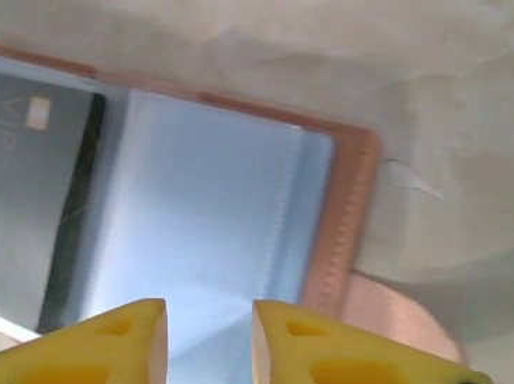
Is the grey credit card at pixel x=24, y=190 positioned less than 60 mm from the arm's fingertips? Write 1 for yes and 0 for no.
0
